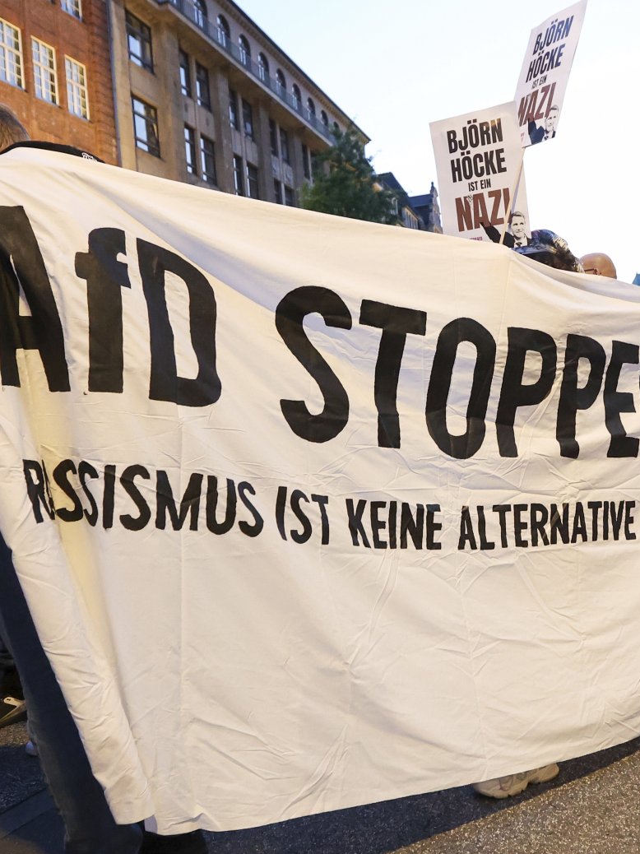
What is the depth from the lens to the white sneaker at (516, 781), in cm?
321.5
